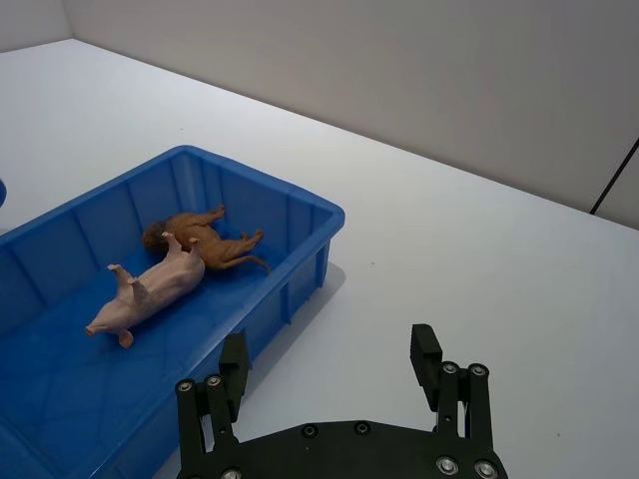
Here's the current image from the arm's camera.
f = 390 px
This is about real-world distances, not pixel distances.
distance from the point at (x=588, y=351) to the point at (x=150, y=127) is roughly 55 centimeters
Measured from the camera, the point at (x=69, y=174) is 44 centimeters away.
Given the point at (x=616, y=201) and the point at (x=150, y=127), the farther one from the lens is the point at (x=150, y=127).
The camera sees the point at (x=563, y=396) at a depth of 28 centimeters.
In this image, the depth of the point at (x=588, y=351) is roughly 31 centimeters.
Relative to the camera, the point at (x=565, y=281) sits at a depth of 37 centimeters.
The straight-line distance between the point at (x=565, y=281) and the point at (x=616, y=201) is 15 centimeters.
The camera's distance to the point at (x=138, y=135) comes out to 52 centimeters.
